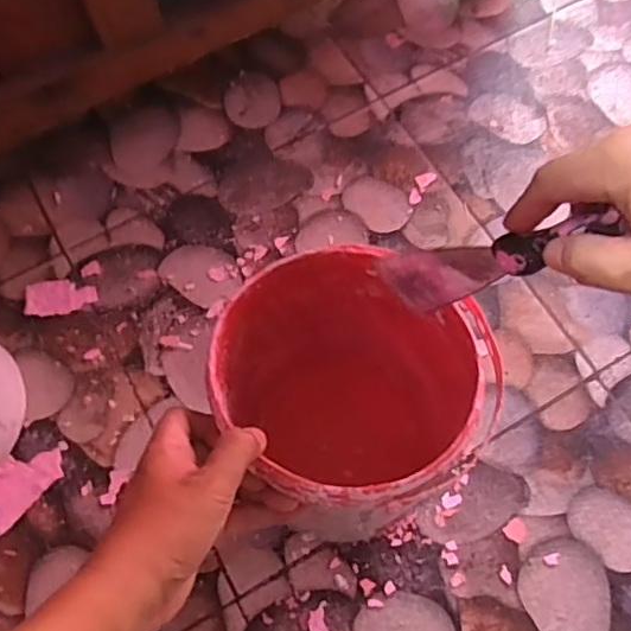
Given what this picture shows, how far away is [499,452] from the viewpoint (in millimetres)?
625

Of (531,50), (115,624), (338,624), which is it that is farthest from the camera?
(531,50)

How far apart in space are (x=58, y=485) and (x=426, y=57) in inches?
25.20

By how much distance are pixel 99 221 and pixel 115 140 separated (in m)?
0.109

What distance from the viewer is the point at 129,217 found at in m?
0.739

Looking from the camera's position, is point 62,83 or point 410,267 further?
point 62,83

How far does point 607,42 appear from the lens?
2.712 feet

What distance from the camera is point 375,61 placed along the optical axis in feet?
2.702

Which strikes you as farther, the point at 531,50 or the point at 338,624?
the point at 531,50

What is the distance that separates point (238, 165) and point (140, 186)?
112 mm

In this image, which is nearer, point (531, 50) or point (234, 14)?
point (234, 14)

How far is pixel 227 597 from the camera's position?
58.9 cm

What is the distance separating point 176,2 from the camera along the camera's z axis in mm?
652

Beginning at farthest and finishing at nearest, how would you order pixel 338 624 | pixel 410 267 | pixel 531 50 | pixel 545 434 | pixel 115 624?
pixel 531 50, pixel 545 434, pixel 338 624, pixel 410 267, pixel 115 624

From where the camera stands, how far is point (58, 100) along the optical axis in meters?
0.663

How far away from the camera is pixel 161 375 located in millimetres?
668

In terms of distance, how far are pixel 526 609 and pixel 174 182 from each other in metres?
0.559

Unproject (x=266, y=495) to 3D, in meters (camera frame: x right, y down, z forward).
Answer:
(-0.031, 0.115, 0.429)

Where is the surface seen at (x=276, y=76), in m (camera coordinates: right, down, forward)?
(-0.046, -0.290, 0.816)

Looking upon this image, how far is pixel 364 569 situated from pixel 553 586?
6.50 inches

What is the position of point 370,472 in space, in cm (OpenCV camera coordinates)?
(5.0, 14.1, 59.6)

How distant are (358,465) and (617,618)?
10.14 inches

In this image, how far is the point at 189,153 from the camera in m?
0.773
